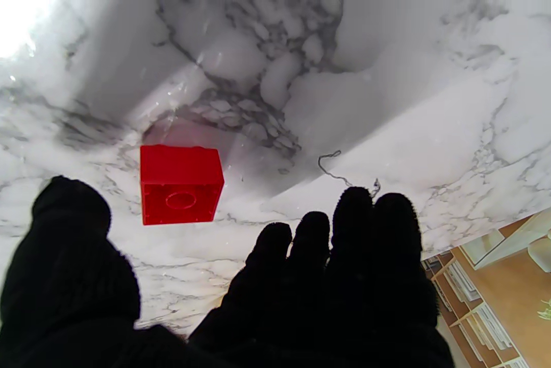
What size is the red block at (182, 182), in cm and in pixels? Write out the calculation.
Actual span ≈ 3.1 cm
Opposite edges: (141, 185), (223, 181)
Apparent span = √((223 − 141)² + (185 − 181)²) = 82 px
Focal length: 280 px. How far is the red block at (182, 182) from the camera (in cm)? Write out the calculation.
Distance from the camera = focal length × actual span / apparent span = 280 × 3.1 / 82 = 10.6 cm
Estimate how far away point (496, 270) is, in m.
0.72
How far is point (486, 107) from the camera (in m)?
0.16
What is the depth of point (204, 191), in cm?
12.1
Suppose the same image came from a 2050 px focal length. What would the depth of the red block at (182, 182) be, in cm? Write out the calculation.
Distance from the camera = focal length × actual span / apparent span = 2050 × 3.1 / 82 = 77.5 cm
